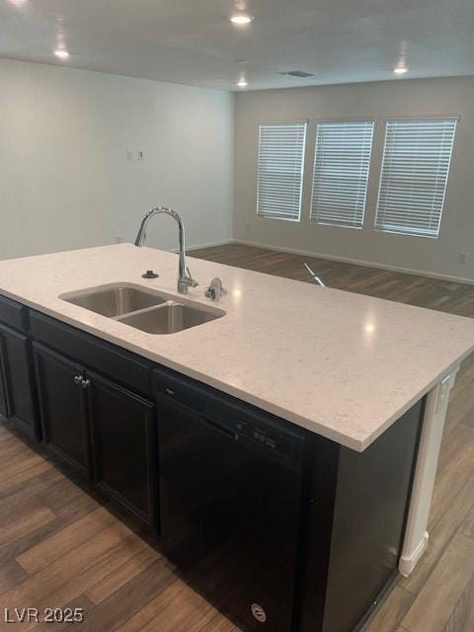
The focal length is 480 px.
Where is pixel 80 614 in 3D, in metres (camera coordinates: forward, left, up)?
(1.65, 0.54, -1.03)

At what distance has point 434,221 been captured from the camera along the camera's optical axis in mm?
6223

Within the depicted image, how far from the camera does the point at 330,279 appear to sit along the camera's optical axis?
614cm

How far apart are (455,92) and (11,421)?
5.89m

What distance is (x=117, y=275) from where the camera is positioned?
2520 mm

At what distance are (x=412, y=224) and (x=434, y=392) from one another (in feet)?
17.5

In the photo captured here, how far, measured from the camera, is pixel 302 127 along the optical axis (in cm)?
720

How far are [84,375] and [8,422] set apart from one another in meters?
1.18

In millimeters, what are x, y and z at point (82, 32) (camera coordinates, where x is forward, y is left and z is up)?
(3789, 1217, 2236)

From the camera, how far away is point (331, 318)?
1.92m

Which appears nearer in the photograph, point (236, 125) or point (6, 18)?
point (6, 18)

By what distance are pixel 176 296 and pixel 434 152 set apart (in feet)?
16.7

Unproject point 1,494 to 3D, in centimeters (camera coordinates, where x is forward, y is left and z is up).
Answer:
(222, 109, -82)

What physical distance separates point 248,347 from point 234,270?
112 cm

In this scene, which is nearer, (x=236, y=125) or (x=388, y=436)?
(x=388, y=436)

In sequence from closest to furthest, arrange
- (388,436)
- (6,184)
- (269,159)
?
(388,436) → (6,184) → (269,159)

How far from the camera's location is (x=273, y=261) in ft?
23.3

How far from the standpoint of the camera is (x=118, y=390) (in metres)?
1.77

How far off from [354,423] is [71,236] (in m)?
5.74

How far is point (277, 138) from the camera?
750 cm

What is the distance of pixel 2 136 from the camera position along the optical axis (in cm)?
532

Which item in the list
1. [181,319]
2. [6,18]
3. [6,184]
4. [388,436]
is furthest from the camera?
[6,184]

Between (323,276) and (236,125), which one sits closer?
(323,276)
